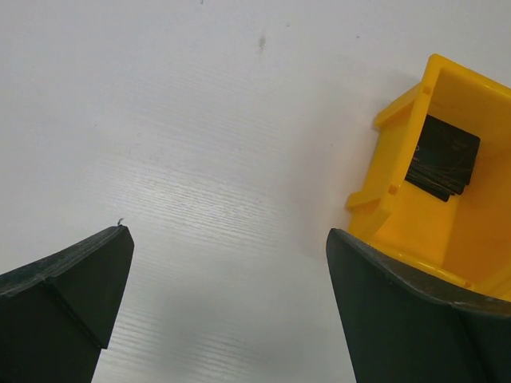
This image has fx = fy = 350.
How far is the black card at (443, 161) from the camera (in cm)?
34.5
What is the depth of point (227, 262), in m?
0.312
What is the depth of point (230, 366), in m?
0.298
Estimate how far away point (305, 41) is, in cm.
35.7
